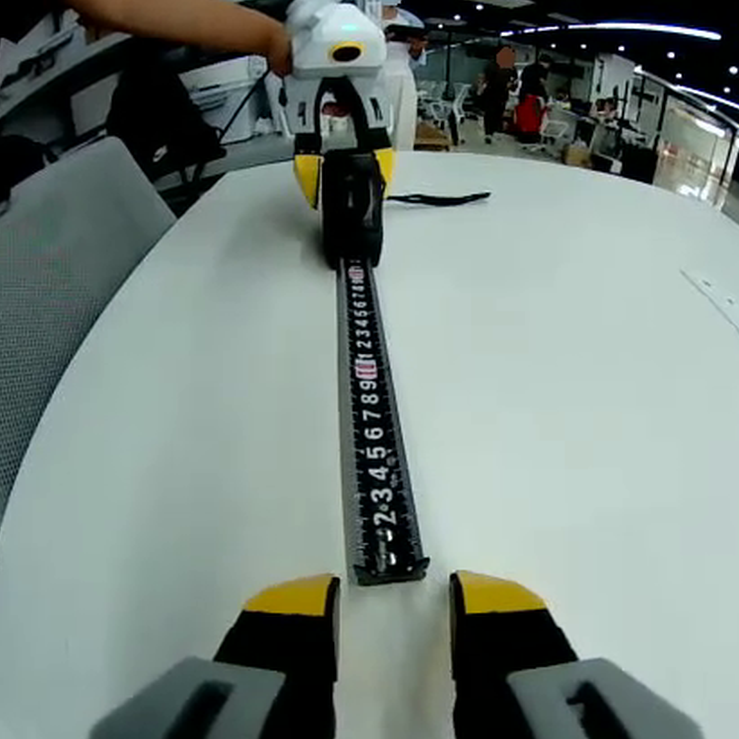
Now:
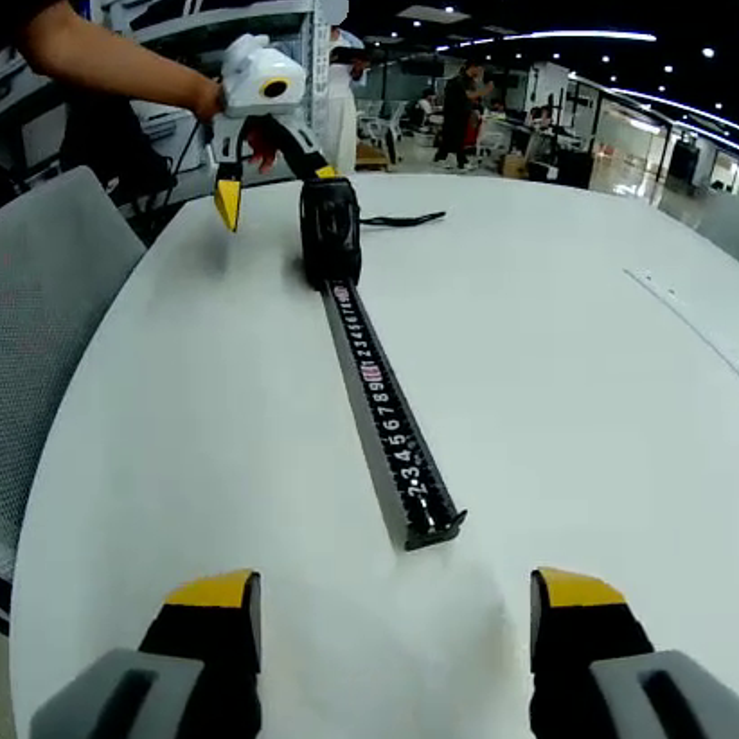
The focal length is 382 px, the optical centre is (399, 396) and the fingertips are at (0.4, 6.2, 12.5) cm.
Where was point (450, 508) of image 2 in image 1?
[417, 547]
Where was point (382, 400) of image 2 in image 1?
[370, 401]
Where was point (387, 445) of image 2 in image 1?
[362, 458]
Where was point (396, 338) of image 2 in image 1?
[406, 325]
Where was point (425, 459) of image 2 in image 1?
[402, 481]
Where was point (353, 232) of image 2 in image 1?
[373, 209]
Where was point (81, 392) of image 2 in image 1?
[84, 369]
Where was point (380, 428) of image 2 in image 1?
[359, 437]
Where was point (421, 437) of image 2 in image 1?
[403, 454]
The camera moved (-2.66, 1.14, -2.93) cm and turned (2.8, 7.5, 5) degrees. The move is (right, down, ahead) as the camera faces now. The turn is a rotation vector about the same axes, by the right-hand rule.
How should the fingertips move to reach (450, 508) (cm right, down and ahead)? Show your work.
Match in image 1: (417, 547)
Lens distortion: small
With the camera's turn undone = (417, 547) rotated by (-2.8, -7.5, -5) degrees = (381, 569)
Parallax in x = 381 - 450 = -69 px
Pixels from centre = 381 - 399 = -18 px
Depth = (focal length * move right - pixels from centre * move ahead) / parallax = (382 * (-2.66) - (-18) * (-2.93)) / (-69) = (-1016.12 - 52.74) / (-69) = -1068.86 / (-69) = 15.5 cm
Right of the camera ≈ 2.1 cm
Down from the camera ≈ 4.7 cm
From the fingertips = (right, down, depth) - fingertips = (2.1, 4.7, 15.5) - (0.4, 6.2, 12.5) = (1.7, -1.5, 3.0) cm
Would the fingertips close on that exact spot? no
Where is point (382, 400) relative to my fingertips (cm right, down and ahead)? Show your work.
Match in image 1: (370, 401)
Lens distortion: small
With the camera's turn undone = (370, 401) rotated by (-2.8, -7.5, -5) degrees = (320, 425)
Parallax in x = 320 - 382 = -62 px
Pixels from centre = 320 - 399 = -79 px
Depth = (focal length * move right - pixels from centre * move ahead) / parallax = (382 * (-2.66) - (-79) * (-2.93)) / (-62) = (-1016.12 - 231.47) / (-62) = -1247.59 / (-62) = 20.1 cm
Right of the camera = (x - centre x) * depth / focal length = (382 - 399) * 20.1 / 382 = -0.9 cm
Down from the camera = (y - centre y) * depth / focal length = (400 - 396) * 20.1 / 382 = 0.2 cm
From the fingertips = (right, down, depth) - fingertips = (-0.9, 0.2, 20.1) - (0.4, 6.2, 12.5) = (-1.3, -6.0, 7.6) cm
Would the fingertips close on that exact spot? no
